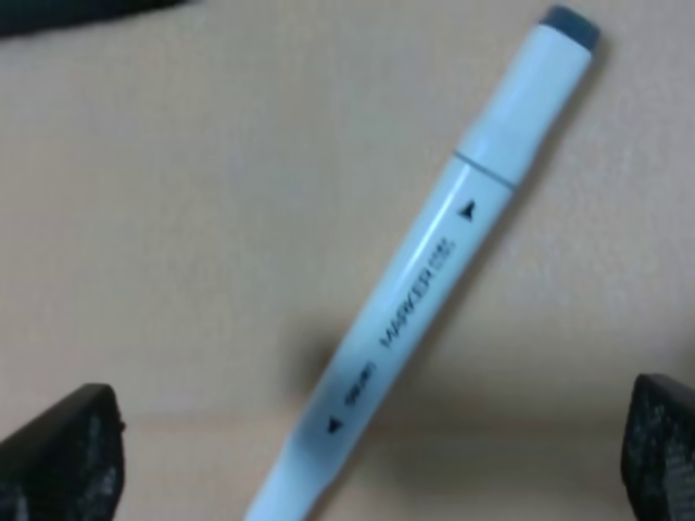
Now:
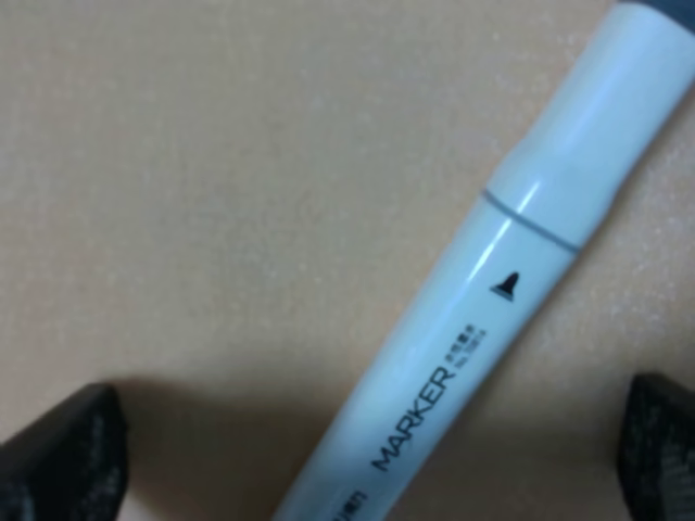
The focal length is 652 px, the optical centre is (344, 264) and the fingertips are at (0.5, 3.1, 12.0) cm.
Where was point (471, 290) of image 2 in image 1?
[444, 215]
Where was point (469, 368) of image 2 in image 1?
[445, 270]
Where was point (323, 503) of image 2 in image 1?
[346, 374]
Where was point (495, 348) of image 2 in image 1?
[462, 256]
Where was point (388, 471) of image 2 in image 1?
[391, 348]
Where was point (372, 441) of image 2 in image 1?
[380, 326]
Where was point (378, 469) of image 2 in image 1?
[384, 346]
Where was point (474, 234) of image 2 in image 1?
[445, 178]
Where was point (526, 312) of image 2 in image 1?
[482, 230]
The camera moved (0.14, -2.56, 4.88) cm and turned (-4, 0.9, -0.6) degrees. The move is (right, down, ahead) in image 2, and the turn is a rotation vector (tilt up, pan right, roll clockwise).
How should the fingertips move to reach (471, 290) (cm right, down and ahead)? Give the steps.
Same point in image 1: (444, 215)
Lens distortion: small
With the camera's turn undone = (444, 215) rotated by (4, -0.9, 0.6) degrees = (435, 170)
Shift in y = 170 - 290 = -120 px
Pixels from centre = 170 - 264 = -94 px
Depth = (focal length × move down - pixels from centre × move ahead) / shift = (652 × (-2.56) - (-94) × 4.88) / (-120) = (-1669.12 - (-458.72)) / (-120) = -1210.4 / (-120) = 10.1 cm
Right of the camera = (x - centre x) × depth / focal length = (471 - 344) × 10.1 / 652 = 2.0 cm
Down from the camera = (y - centre y) × depth / focal length = (290 - 264) × 10.1 / 652 = 0.4 cm
From the fingertips = (right, down, depth) - fingertips = (2.0, 0.4, 10.1) - (0.5, 3.1, 12.0) = (1.5, -2.7, -1.9) cm
Between the fingers? no
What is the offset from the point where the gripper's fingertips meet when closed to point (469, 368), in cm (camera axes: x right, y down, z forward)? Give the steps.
Same point in image 1: (445, 270)
Lens distortion: small
With the camera's turn undone = (445, 270) rotated by (4, -0.9, 0.6) degrees = (435, 225)
Shift in y = 225 - 368 = -143 px
Pixels from centre = 225 - 264 = -39 px
Depth = (focal length × move down - pixels from centre × move ahead) / shift = (652 × (-2.56) - (-39) × 4.88) / (-143) = (-1669.12 - (-190.32)) / (-143) = -1478.8 / (-143) = 10.3 cm
Right of the camera = (x - centre x) × depth / focal length = (469 - 344) × 10.3 / 652 = 2.0 cm
Down from the camera = (y - centre y) × depth / focal length = (368 - 264) × 10.3 / 652 = 1.6 cm
From the fingertips = (right, down, depth) - fingertips = (2.0, 1.6, 10.3) - (0.5, 3.1, 12.0) = (1.5, -1.5, -1.7) cm
Between the fingers? no
